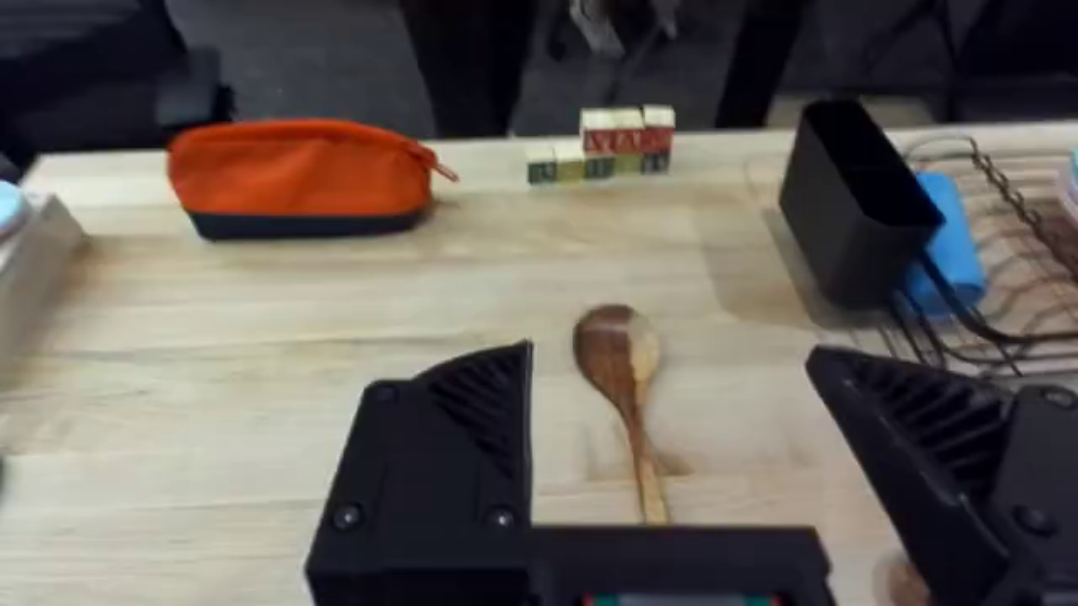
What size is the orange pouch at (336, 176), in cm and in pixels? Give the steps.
Physical size ≈ 25.3 cm
Endpoints: (171, 184), (452, 171)
Size in pixels = √((452 − 171)² + (184 − 171)²) = 281 px
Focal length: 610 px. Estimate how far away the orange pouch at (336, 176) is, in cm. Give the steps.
Distance from the camera = focal length × physical size / size in pixels = 610 × 25.3 / 281 = 54.9 cm
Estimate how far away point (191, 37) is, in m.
2.574
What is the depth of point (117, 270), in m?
0.562
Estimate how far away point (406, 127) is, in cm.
214.5
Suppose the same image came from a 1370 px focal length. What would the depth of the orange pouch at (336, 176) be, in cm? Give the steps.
Distance from the camera = focal length × physical size / size in pixels = 1370 × 25.3 / 281 = 123.3 cm
